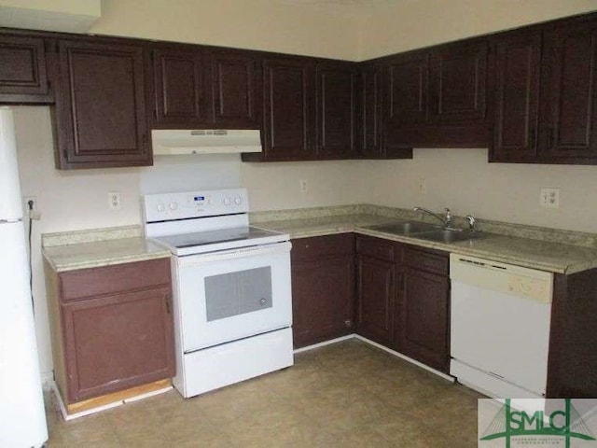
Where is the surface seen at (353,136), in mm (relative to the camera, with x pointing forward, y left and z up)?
(4047, -435, 696)

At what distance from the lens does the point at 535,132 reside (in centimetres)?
280

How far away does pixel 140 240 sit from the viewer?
131 inches

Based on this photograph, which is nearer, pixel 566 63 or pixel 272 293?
pixel 566 63

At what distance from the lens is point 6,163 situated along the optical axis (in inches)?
92.1

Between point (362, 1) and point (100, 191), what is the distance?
7.61 ft

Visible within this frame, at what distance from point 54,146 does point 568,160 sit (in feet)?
9.62

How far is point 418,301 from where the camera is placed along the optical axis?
130 inches

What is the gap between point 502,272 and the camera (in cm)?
274

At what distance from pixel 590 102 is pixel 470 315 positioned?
1302 mm

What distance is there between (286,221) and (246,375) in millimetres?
1276

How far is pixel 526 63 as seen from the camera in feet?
9.29

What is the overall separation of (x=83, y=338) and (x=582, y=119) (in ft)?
9.56

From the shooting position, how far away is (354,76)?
4008mm

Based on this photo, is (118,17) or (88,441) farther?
(118,17)

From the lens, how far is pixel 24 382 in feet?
8.18

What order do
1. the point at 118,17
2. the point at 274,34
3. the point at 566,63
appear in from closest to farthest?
the point at 566,63 → the point at 118,17 → the point at 274,34

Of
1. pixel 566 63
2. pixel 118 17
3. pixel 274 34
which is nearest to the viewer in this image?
pixel 566 63

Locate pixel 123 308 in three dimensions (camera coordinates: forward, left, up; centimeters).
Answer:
(292, 101, -49)

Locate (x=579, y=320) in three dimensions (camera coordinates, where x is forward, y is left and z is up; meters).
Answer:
(2.59, -1.44, -0.49)

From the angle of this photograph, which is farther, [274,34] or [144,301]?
[274,34]

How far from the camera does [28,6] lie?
8.03ft

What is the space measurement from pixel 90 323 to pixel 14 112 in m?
1.34
